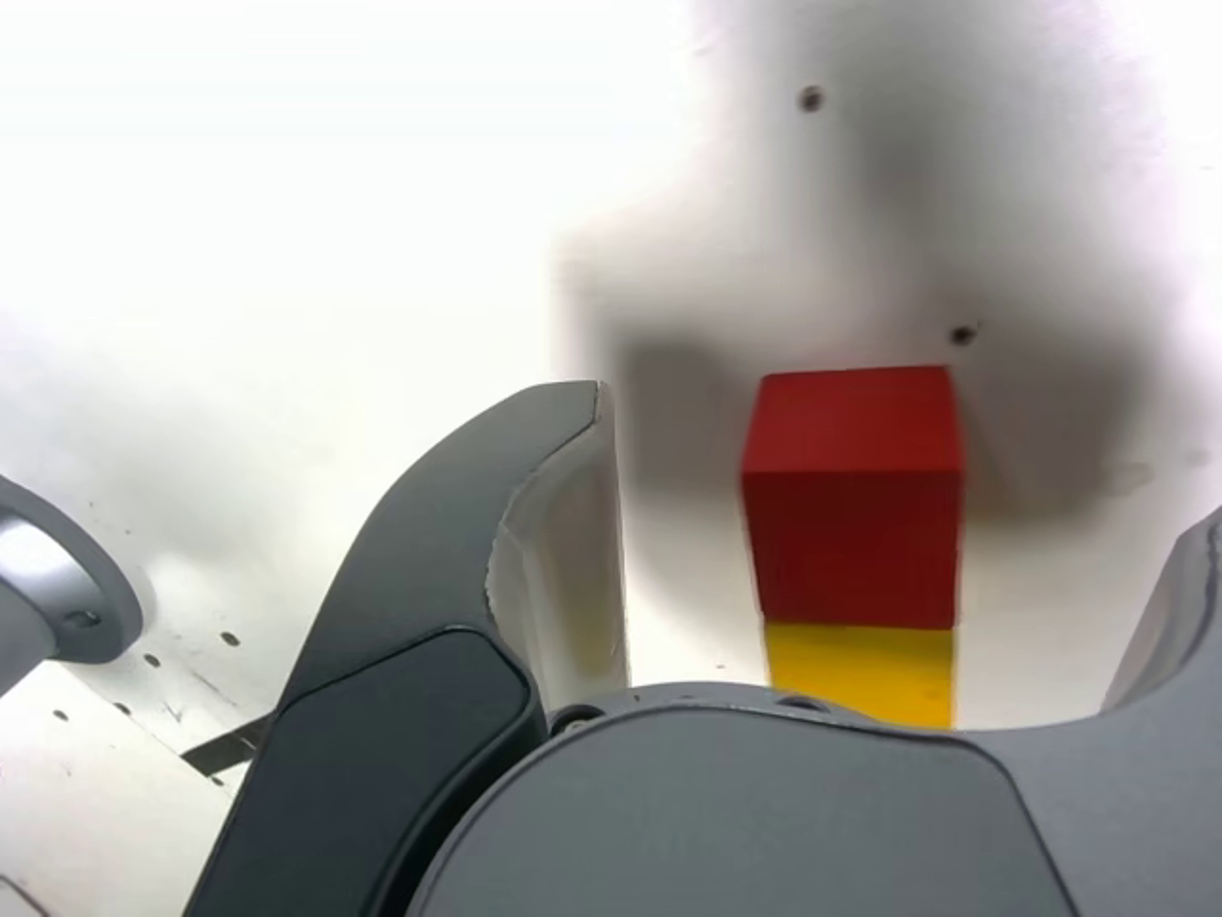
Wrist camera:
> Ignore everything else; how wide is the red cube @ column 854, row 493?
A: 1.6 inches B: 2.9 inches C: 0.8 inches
A
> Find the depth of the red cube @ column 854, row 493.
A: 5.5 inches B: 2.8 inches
A
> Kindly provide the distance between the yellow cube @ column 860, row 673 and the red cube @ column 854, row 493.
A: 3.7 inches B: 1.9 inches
B
